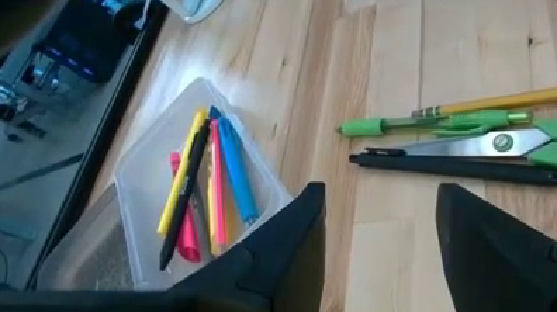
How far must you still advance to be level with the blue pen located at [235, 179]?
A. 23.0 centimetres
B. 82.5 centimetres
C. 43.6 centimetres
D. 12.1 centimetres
A
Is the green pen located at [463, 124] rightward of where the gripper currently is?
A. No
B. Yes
B
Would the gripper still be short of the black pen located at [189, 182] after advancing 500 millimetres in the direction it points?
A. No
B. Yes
A
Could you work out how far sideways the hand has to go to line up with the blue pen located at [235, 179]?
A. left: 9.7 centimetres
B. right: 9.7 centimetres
A
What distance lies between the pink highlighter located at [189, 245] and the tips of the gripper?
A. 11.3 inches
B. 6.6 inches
A
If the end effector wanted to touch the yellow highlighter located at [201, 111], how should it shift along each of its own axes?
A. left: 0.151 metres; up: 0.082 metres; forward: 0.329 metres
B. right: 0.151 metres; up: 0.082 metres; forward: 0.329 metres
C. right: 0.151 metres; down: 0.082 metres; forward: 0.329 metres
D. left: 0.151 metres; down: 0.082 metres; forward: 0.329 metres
D
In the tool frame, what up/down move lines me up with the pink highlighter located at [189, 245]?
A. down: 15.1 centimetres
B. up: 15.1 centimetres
A
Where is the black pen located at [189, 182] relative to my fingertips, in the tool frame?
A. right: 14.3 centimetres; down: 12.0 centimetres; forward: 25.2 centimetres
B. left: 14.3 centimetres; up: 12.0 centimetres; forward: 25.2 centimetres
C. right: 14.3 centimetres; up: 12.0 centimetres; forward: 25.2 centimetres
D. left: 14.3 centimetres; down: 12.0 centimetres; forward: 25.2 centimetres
D
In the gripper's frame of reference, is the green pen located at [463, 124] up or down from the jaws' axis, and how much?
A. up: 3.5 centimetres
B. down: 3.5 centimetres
B
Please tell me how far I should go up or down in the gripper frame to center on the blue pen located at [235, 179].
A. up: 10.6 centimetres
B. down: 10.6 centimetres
B
